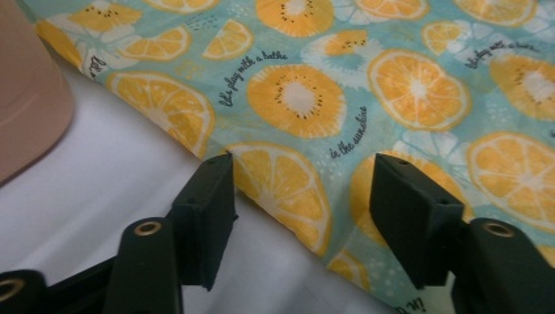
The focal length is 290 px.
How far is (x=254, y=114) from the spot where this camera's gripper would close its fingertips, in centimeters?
3.3

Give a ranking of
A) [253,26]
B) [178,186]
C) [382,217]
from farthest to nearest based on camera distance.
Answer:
[253,26] → [178,186] → [382,217]

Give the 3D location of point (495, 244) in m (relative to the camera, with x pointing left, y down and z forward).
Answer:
(-0.044, 0.018, 0.057)

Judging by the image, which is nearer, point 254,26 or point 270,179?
point 270,179

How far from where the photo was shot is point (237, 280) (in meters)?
0.096

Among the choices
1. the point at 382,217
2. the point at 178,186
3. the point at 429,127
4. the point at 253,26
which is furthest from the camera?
the point at 253,26

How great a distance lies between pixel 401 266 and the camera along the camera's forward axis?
86 millimetres

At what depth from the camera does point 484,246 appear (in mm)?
57

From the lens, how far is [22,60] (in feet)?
0.295

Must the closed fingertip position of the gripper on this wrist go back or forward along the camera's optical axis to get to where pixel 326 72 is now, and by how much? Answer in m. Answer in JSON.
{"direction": "forward", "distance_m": 0.029}

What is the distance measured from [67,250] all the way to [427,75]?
17.7 centimetres

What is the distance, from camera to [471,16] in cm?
17.9

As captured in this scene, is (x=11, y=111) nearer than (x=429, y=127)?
Yes

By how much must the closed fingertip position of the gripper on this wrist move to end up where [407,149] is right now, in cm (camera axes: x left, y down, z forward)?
(-4.8, -1.1, 1.3)

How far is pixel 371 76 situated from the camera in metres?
0.145

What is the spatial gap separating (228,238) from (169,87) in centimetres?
6.8

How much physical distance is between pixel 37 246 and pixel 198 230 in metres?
0.073

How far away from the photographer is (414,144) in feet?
0.420

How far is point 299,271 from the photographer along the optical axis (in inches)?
3.89

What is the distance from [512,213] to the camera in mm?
109

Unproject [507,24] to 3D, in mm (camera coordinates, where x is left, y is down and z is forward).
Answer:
(-144, -84, 177)

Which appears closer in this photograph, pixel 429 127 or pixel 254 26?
pixel 429 127

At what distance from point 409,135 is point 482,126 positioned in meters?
0.038

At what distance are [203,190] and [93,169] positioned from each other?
68 mm

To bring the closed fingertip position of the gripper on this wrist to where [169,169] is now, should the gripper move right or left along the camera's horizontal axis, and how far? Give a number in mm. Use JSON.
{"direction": "left", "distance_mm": 53}

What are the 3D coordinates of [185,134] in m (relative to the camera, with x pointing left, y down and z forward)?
(0.036, -0.009, 0.111)

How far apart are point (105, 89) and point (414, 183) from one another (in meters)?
0.134
